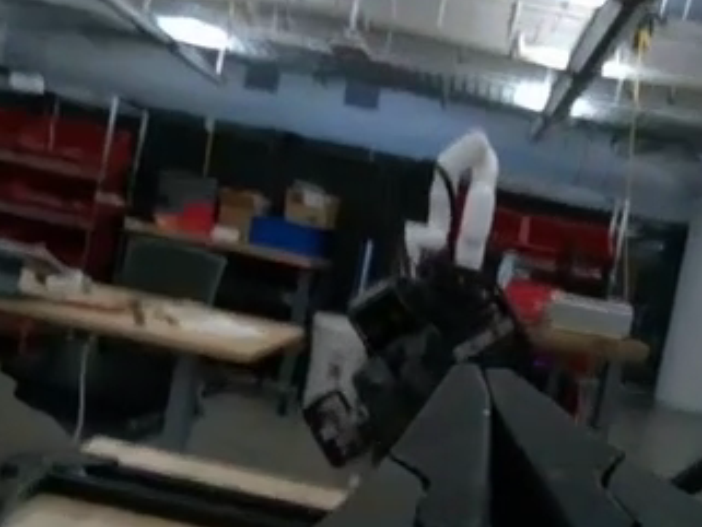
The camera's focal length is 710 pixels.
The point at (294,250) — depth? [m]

approx. 4.478 m

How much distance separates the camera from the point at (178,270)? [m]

approx. 2.935 m

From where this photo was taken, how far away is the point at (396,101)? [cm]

approx. 502.3 cm

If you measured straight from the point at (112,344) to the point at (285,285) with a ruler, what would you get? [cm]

approx. 193.7 cm

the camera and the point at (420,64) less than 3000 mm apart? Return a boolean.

false

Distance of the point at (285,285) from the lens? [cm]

approx. 452.4 cm

